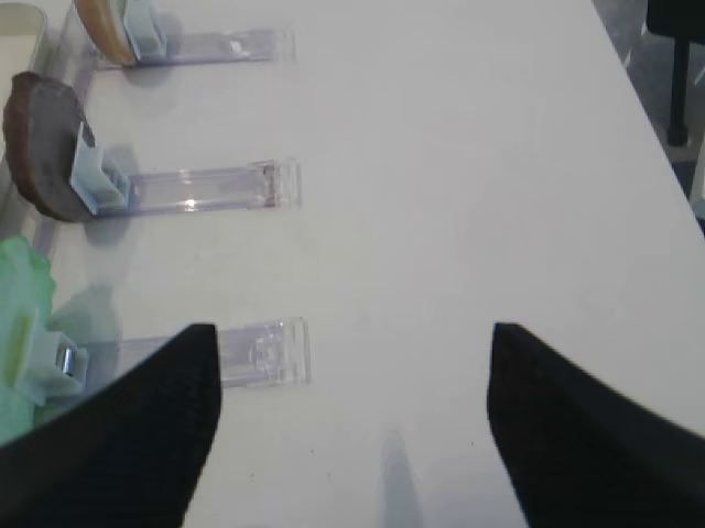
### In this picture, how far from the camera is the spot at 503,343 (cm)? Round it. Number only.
11

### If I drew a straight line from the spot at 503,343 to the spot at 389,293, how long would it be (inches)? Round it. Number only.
9

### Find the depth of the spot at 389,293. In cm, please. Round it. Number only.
34

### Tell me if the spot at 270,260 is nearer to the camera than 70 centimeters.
Yes.

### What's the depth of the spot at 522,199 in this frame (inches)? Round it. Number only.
15

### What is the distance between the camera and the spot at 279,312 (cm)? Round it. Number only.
34

